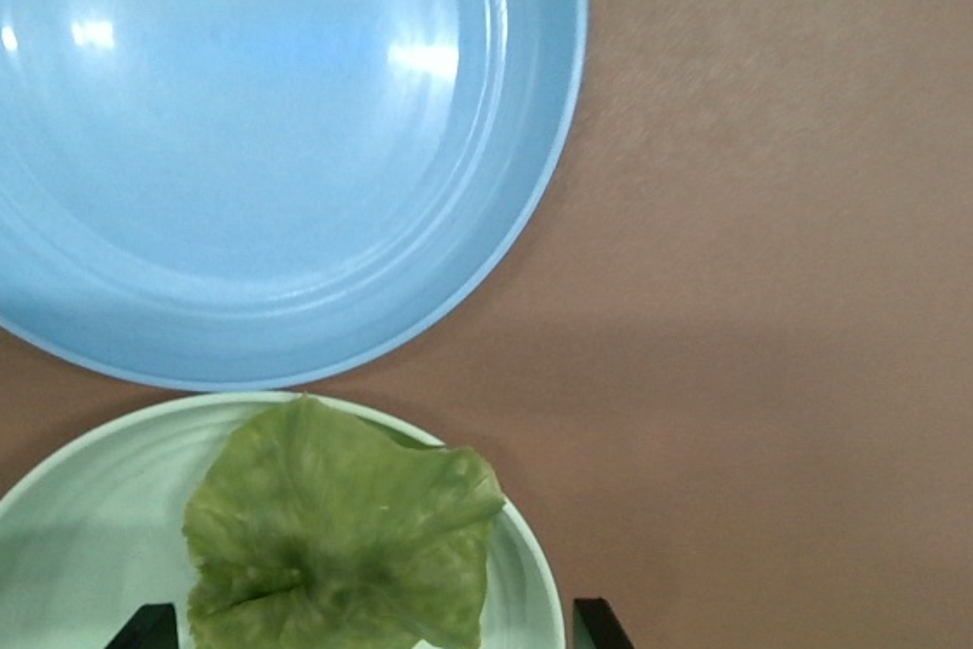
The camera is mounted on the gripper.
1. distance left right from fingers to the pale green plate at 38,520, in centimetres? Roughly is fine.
Left: 11cm
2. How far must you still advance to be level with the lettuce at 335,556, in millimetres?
16mm
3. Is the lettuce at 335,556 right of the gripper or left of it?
Left
